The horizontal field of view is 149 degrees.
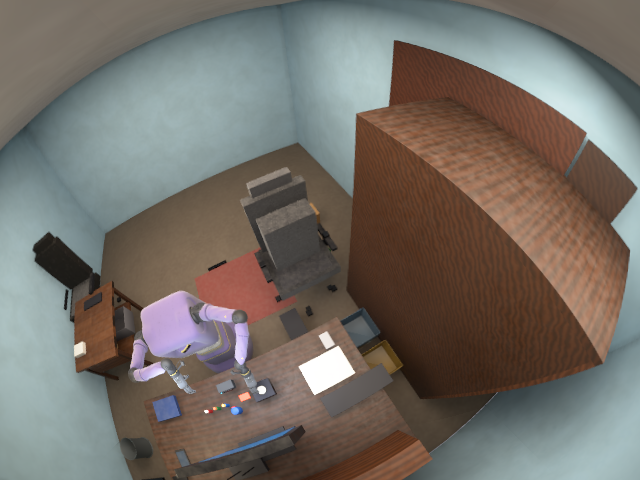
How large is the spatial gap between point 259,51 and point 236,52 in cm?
35.3

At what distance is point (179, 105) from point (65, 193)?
242.4cm

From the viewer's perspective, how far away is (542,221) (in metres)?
0.617

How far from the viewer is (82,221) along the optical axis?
2764mm

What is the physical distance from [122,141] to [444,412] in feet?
17.461

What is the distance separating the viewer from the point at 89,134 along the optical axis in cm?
223.9

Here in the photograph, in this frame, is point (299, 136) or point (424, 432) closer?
point (424, 432)

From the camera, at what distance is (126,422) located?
1.655 m

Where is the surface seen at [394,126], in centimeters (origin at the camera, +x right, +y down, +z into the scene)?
(32.7, -49.8, 96.7)

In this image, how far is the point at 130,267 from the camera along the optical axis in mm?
2955

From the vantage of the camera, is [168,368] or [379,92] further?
[379,92]

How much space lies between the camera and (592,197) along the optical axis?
641 millimetres

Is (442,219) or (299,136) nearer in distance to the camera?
(442,219)

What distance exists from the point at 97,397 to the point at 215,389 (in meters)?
2.120

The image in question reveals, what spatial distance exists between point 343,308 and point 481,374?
1.680m

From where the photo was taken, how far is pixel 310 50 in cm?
246.3

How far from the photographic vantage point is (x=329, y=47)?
83.70 inches

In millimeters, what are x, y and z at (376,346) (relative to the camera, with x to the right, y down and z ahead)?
(519, 978, 2076)

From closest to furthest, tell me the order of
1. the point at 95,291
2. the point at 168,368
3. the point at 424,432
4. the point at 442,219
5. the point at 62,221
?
the point at 442,219
the point at 168,368
the point at 424,432
the point at 95,291
the point at 62,221

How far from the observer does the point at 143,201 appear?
140.34 inches

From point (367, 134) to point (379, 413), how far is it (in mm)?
1603

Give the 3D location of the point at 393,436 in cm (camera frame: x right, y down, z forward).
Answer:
(43.4, 116.0, 108.3)

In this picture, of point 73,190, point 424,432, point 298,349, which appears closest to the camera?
point 298,349
